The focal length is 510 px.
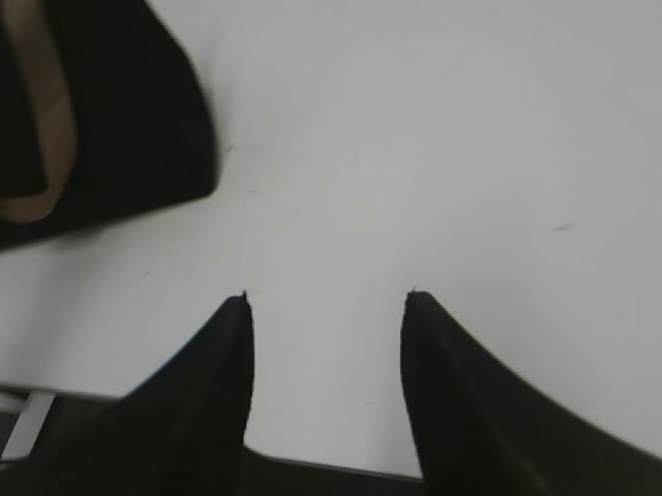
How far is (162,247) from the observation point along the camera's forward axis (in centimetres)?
41.6

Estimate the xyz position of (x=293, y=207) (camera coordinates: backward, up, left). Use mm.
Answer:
(-421, 18, 33)

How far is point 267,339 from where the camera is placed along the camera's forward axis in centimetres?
35.8

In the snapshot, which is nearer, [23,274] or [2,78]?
[2,78]

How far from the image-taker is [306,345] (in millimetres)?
351

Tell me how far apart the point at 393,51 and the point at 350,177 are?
16.6 cm

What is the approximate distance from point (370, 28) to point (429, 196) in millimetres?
232

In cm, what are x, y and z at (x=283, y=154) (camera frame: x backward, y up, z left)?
(-45.6, 6.7, 4.5)

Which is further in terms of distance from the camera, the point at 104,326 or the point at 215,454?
the point at 104,326

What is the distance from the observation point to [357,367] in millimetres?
338

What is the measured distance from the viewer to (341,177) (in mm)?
432

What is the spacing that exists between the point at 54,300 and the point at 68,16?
0.212m

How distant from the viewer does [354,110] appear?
475mm

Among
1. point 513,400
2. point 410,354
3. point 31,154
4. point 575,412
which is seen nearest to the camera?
point 513,400

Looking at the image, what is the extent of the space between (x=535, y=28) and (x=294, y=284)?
352 mm

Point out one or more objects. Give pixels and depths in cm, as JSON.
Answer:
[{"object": "bag", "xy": [114, 114], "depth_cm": 37.7}]

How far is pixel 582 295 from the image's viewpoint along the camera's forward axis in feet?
1.132

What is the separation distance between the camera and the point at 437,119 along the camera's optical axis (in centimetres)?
45.4
